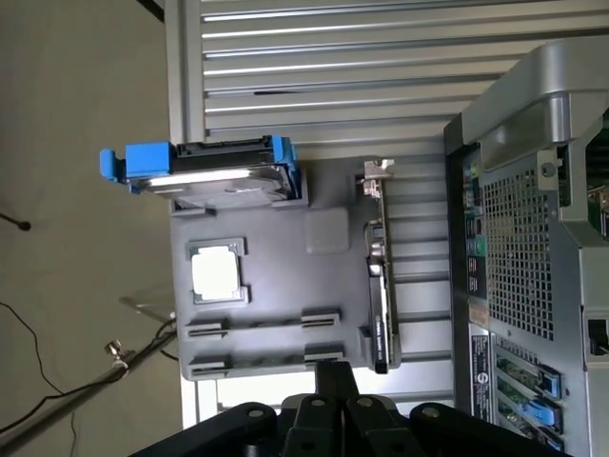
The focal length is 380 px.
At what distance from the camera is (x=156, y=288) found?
1222mm

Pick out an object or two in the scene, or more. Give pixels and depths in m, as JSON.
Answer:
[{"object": "expansion card", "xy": [380, 276], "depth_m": 0.291}, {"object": "processor", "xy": [217, 274], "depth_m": 0.358}, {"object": "hard drive", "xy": [214, 175], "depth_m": 0.229}, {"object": "counter", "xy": [324, 57], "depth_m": 0.388}, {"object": "grey tray", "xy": [324, 229], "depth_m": 0.369}, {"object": "beige floor", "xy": [77, 114], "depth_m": 1.267}]

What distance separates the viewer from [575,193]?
0.728 feet

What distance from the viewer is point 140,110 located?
125.9 cm

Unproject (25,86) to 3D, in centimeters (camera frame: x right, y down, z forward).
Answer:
(-96.3, -50.7, 128.0)

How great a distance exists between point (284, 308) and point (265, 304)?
0.76 inches

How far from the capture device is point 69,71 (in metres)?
1.276

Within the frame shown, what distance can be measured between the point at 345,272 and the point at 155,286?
101.1cm

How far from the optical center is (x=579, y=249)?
0.676 ft

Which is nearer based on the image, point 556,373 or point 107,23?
point 556,373

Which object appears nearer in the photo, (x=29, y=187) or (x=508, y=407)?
(x=508, y=407)

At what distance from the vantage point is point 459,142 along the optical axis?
336 millimetres

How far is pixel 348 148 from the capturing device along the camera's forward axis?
38.3 centimetres

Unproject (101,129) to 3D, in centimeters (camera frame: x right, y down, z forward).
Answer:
(-68.7, -35.3, 126.1)

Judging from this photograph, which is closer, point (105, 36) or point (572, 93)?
point (572, 93)

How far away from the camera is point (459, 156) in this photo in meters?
0.357

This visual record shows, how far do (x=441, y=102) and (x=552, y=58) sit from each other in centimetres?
17.2

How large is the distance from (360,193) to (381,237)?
0.066m
